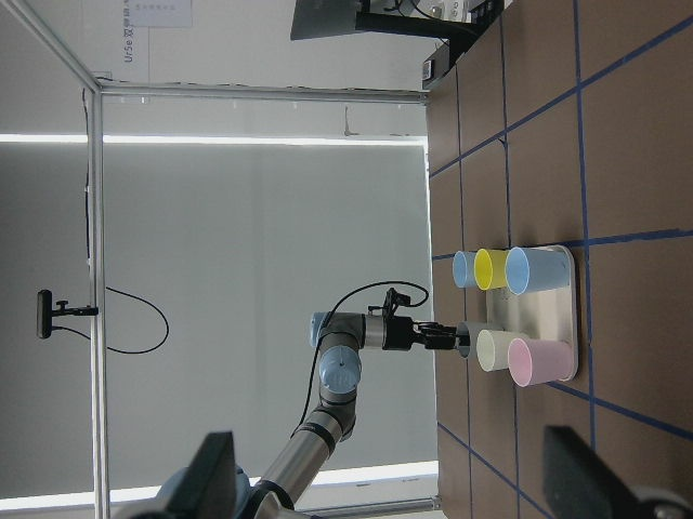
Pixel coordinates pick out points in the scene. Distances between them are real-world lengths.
Kindly provide the distance between the spot at pixel (97, 300) and the spot at pixel (471, 194). No need to be exact. Tell me briefly.

About 982 mm apart.

Kindly provide the distance between the spot at pixel (190, 503) and the spot at pixel (187, 226). No need to be exact. Tell me briefly.

About 2395 mm apart.

Kindly provide the distance between the spot at pixel (18, 157) and the spot at pixel (636, 353). No need to be exact. Tell me briefly.

About 2555 mm apart.

Please report the distance between the lens and the spot at pixel (538, 85). No need to be exact. Tell me briefly.

878 mm from the camera.

what depth is the spot at pixel (18, 157) at
No need to be exact. Tell me briefly.

About 2285 mm.

